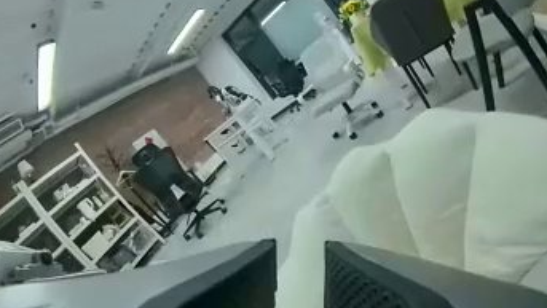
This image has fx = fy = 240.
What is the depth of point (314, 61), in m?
2.238
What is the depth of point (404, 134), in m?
0.568
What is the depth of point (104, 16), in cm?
245.1
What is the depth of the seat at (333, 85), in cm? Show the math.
Real span ≈ 88.5 cm
Edges: (312, 43), (355, 127)
Span in the image = √((355 - 312)² + (127 - 43)²) = 94 px
Distance from the camera = focal length × real span / span in the image = 240 × 88.5 / 94 = 226.0 cm
